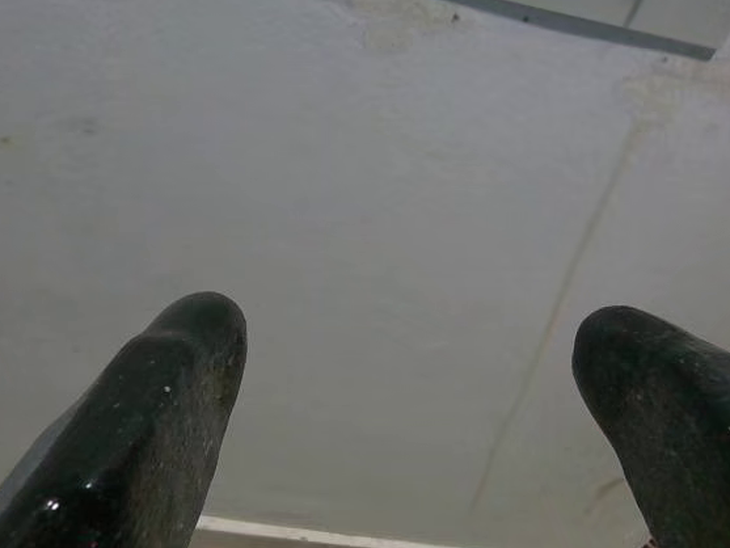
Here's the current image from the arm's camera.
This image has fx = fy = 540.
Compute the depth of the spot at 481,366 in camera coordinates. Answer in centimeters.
61.4 centimeters
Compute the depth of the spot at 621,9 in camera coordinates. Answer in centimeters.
40.2 centimeters
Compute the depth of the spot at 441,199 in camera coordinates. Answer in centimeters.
49.9 centimeters
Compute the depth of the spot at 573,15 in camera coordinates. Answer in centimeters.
40.5 centimeters
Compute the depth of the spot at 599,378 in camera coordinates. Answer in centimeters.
9.2 centimeters
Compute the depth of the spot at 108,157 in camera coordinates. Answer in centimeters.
48.6 centimeters
